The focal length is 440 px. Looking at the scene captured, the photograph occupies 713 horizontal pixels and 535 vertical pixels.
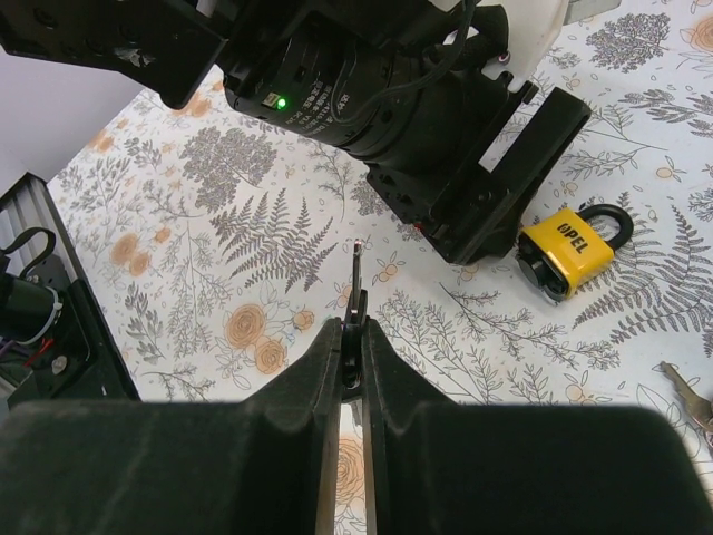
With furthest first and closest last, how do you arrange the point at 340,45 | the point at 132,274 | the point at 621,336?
the point at 132,274, the point at 621,336, the point at 340,45

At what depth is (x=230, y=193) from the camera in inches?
17.97

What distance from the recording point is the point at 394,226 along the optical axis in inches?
13.96

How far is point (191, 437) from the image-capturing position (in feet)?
0.106

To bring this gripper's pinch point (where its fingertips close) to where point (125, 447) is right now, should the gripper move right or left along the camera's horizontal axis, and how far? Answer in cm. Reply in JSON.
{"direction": "left", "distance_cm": 1.6}

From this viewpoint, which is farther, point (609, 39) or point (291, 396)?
point (609, 39)

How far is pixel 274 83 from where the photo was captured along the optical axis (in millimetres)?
155

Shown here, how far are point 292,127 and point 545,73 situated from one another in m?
0.279

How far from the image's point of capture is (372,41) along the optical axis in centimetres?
14.8

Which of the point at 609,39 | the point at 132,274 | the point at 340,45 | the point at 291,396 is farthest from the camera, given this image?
the point at 132,274

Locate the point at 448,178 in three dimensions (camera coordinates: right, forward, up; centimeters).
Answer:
(4.6, 22.1, 4.7)

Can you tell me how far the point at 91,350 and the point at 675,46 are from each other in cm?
57.3

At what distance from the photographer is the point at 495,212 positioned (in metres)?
0.222

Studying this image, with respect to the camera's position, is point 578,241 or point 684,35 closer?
point 578,241

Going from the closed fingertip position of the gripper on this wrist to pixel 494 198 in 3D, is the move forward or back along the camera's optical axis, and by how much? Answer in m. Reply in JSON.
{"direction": "forward", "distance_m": 0.072}

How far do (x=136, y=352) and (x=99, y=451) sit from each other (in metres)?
0.428

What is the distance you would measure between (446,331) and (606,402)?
0.103 meters

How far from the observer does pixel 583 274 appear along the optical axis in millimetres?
257

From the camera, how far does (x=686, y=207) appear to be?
0.271 m

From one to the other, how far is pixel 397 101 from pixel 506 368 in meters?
0.177

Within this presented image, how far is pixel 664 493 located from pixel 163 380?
40.9cm

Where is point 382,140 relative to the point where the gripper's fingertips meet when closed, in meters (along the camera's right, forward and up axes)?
(0.013, 0.049, 0.079)

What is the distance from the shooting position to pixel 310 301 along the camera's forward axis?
0.356 meters

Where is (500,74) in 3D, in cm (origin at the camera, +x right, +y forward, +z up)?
(6.7, 20.3, 9.3)

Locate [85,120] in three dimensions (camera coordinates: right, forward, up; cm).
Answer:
(-41.8, 66.6, 23.3)

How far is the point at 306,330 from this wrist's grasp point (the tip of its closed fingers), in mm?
202

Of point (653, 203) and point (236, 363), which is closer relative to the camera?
point (653, 203)
